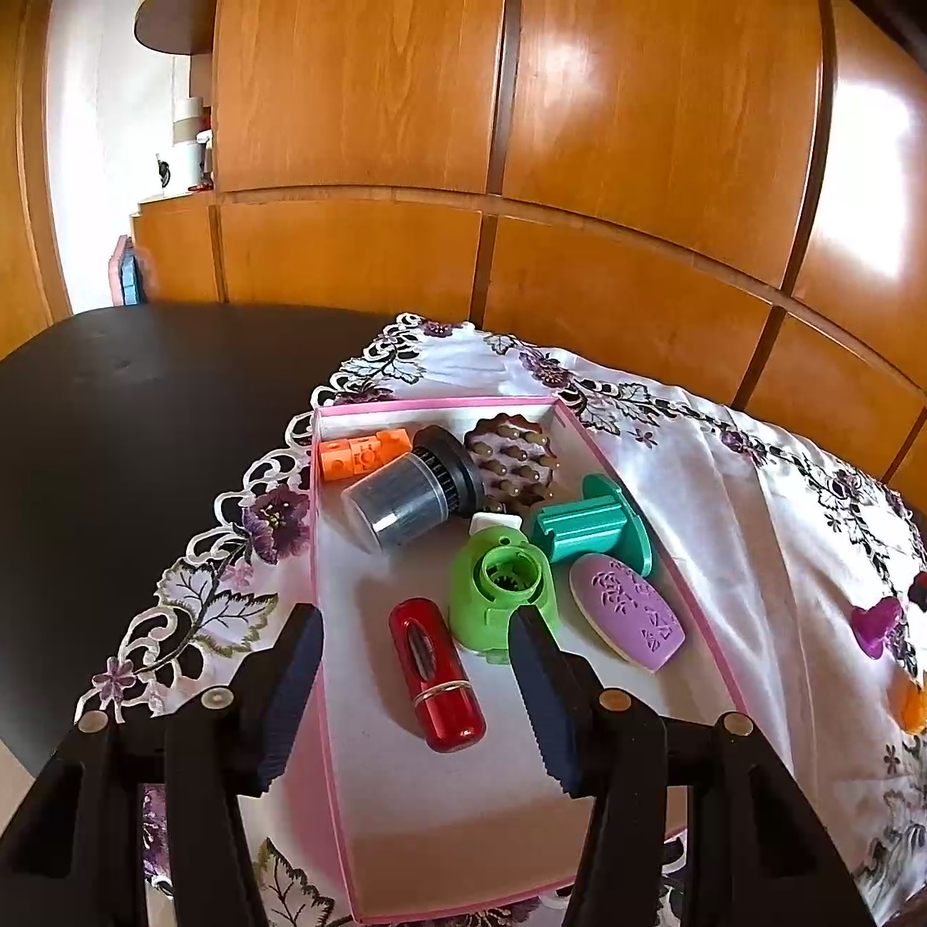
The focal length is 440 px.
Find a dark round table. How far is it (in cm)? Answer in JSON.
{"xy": [61, 457], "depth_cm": 29.9}
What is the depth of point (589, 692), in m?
0.075
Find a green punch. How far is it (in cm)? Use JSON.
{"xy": [500, 589], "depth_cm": 18.3}
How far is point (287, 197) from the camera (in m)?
0.453
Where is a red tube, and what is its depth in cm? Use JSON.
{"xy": [436, 674], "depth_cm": 17.1}
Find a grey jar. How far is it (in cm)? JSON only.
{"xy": [403, 496], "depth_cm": 22.4}
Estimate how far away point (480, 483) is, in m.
0.231
